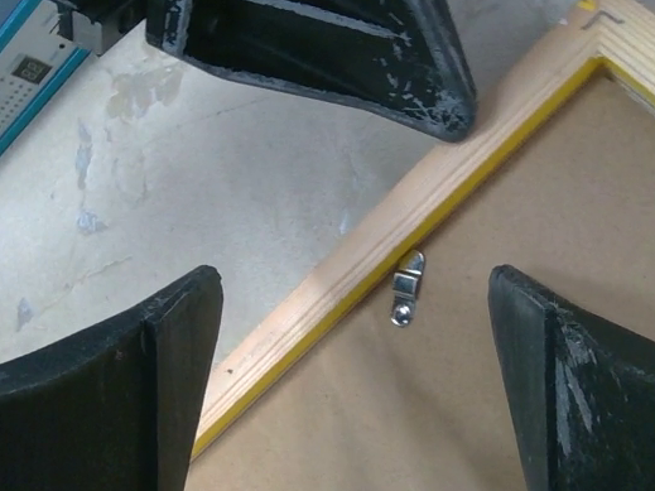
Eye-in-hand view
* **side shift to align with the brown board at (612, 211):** Right by 6.7 centimeters
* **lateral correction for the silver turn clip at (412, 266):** Right
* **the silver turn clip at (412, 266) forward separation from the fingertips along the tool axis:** 1.3 centimeters
